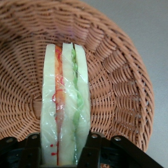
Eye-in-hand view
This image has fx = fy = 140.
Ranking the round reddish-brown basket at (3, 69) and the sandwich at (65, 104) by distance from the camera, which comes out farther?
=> round reddish-brown basket
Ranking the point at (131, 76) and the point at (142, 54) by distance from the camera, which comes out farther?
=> point at (142, 54)
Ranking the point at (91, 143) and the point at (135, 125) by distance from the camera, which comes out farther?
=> point at (135, 125)
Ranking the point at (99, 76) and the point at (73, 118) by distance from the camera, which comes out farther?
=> point at (99, 76)
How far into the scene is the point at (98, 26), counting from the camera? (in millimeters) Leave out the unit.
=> 151
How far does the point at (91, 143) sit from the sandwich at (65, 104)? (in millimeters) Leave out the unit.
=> 40
